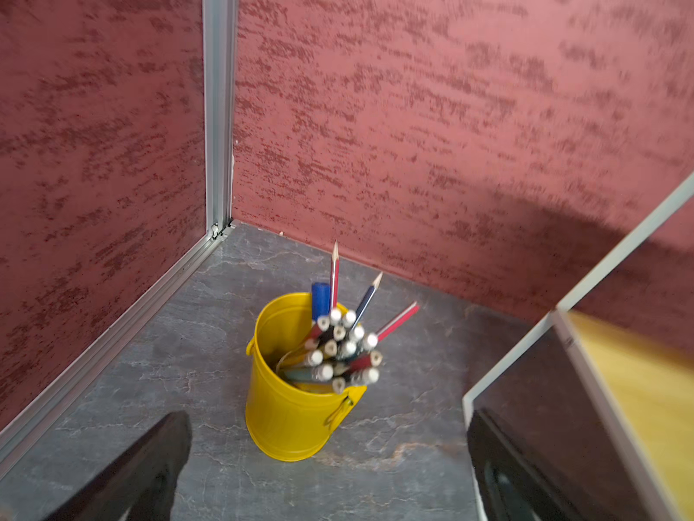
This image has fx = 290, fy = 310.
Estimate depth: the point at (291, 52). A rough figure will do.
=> 40 centimeters
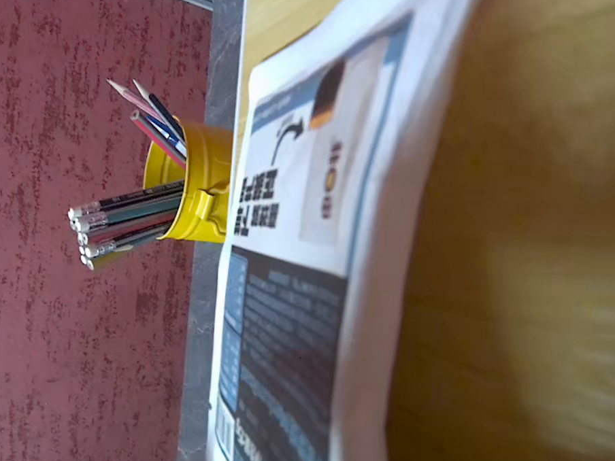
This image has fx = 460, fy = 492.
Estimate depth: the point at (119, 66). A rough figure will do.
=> 57 centimeters
